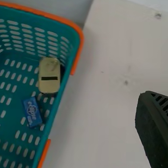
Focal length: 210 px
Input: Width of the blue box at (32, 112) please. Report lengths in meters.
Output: It's about 0.035 meters across.
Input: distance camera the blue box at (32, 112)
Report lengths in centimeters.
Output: It's 55.0 centimeters away.
